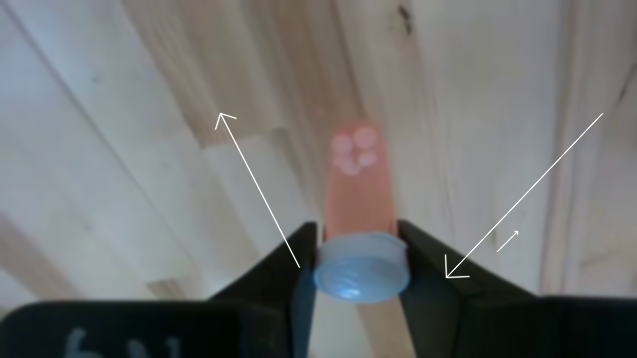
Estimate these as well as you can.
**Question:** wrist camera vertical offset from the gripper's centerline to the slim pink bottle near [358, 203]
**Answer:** up by 1.6 centimeters

